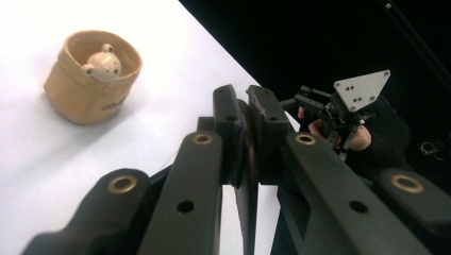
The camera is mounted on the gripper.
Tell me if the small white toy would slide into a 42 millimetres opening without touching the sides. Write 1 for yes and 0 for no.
1
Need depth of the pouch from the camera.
Its depth is about 221 millimetres.
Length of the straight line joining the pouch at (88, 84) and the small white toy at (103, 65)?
I'd say 33 millimetres.
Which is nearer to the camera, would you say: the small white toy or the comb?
The comb, it seems.
